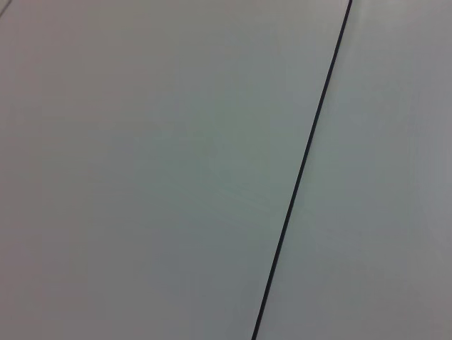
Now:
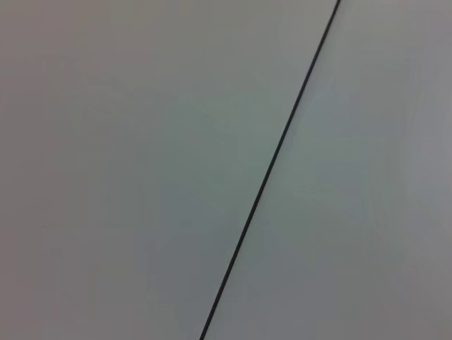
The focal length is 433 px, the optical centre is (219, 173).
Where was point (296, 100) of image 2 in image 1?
[307, 144]
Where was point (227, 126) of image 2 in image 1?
[240, 177]
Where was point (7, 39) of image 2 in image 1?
[16, 109]
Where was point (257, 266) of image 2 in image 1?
[285, 322]
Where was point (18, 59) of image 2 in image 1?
[28, 128]
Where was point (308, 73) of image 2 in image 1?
[316, 116]
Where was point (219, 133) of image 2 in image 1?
[233, 185]
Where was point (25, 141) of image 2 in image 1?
[38, 210]
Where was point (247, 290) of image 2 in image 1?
out of view
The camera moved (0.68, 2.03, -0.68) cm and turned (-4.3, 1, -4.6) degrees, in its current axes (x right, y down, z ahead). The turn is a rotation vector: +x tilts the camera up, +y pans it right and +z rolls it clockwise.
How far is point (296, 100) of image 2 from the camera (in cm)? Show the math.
Match in image 1: (307, 144)
Lens distortion: small
Without the rotation = (307, 144) rotated by (4.3, -1, 4.6) degrees = (303, 118)
Disparity in y = 118 - 100 = 18 px
Pixels from centre = 118 - 173 = -55 px
Depth = (focal length * move down - pixels from centre * move ahead) / disparity = (433 * 2.03 - (-55) * (-0.68)) / 18 = (878.99 - 37.4) / 18 = 841.59 / 18 = 46.8 cm
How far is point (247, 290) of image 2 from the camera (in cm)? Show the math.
Match in image 1: out of view, so can't triangulate
Depth ≈ 40.7 cm
